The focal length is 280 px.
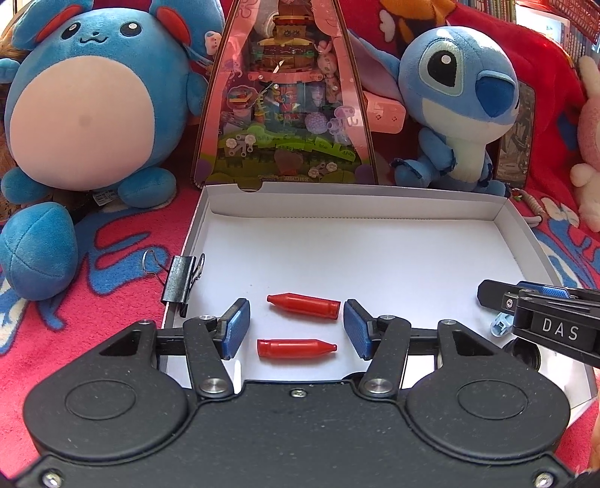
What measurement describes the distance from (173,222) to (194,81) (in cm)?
12.6

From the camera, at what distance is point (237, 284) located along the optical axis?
186mm

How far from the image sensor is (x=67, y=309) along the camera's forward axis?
0.506 ft

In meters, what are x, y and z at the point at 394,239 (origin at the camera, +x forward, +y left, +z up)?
(0.225, -0.081, -0.002)

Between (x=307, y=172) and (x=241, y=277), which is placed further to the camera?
(x=307, y=172)

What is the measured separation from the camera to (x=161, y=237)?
8.46 inches

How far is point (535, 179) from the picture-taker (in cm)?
31.7

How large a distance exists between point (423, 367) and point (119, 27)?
0.335 meters

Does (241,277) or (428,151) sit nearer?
(241,277)

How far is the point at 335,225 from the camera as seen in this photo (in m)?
0.231

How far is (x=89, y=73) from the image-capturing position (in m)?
0.139

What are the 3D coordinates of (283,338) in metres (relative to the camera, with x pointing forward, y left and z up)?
(0.163, 0.009, -0.062)

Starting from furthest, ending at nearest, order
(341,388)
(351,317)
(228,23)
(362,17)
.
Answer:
1. (362,17)
2. (228,23)
3. (351,317)
4. (341,388)

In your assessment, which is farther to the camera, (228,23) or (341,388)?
(228,23)

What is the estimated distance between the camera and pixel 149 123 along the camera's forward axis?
19.1 cm

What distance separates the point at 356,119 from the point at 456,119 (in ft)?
0.312

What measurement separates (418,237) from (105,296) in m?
0.259

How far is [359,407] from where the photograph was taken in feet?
0.173

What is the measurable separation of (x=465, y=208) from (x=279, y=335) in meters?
0.211

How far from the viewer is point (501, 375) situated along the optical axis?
0.053 meters

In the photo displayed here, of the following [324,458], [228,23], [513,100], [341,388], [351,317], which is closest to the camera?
[324,458]

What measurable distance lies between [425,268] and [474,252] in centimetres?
6.3

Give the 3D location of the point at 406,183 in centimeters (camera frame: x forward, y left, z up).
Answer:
(24.7, -10.2, 5.0)
